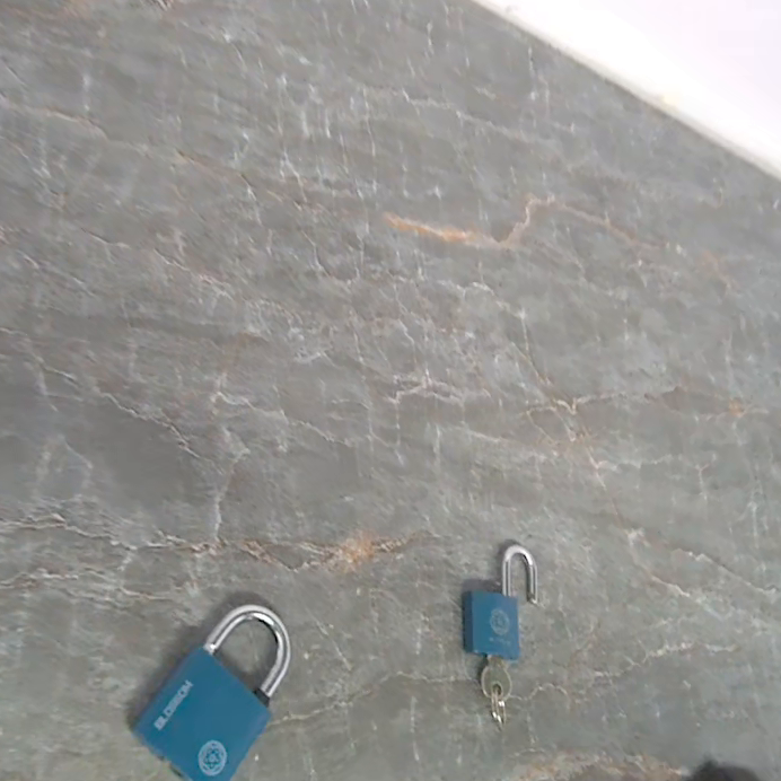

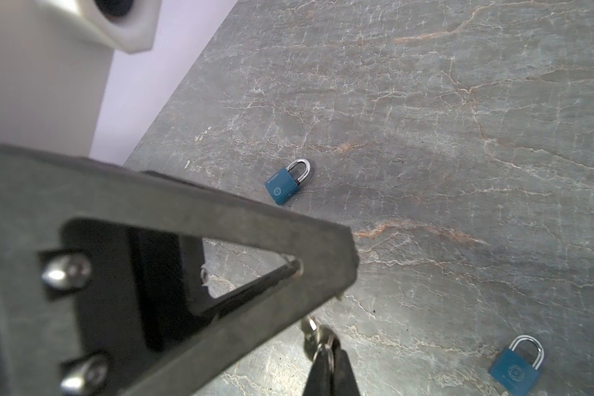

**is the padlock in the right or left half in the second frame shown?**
Right

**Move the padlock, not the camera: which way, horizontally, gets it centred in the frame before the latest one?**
Right

